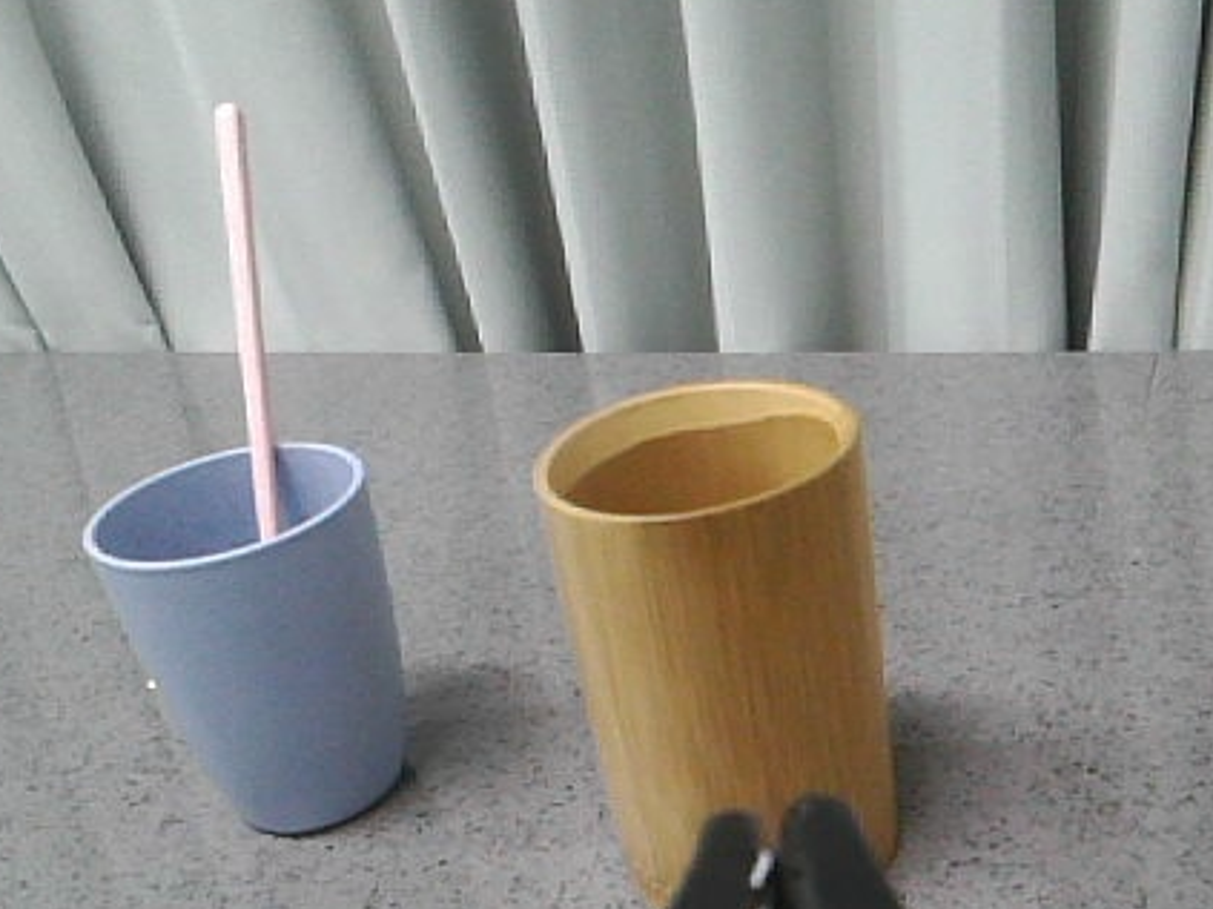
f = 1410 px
The real-world length of the cup @ (x=270, y=646) comes to approximately 12 cm.
